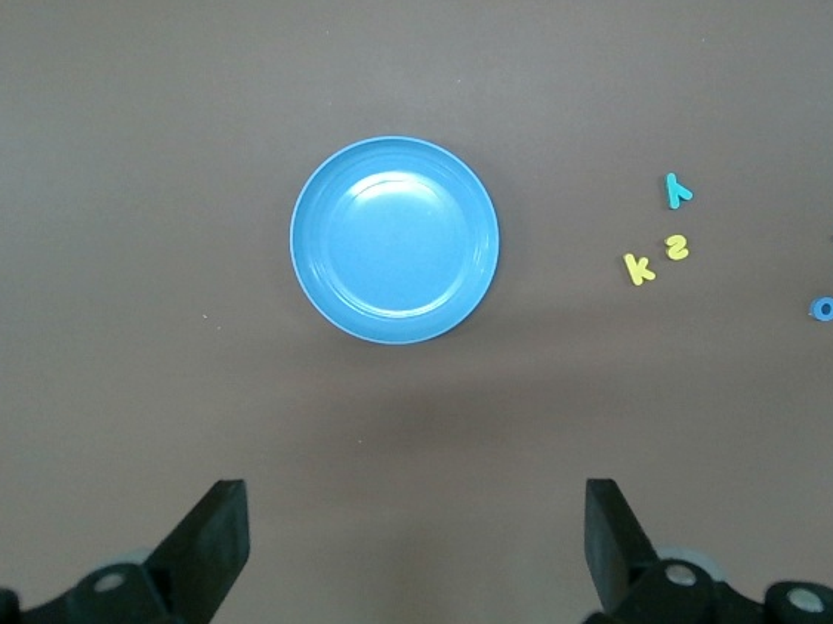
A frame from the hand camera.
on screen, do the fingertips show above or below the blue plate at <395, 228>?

In the photo, the fingertips are below the blue plate at <395, 228>.

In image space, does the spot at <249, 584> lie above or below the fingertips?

The spot at <249, 584> appears below the fingertips in the image.

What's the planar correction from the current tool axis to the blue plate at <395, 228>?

Aligning the claw with the blue plate at <395, 228> in gripper coordinates takes 4.7 cm to the left and 7.3 cm up.

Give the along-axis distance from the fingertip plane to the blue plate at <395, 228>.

Ignoring sideways offset, the blue plate at <395, 228> is ahead of the fingertips along the gripper's pointing direction by 40.3 cm.

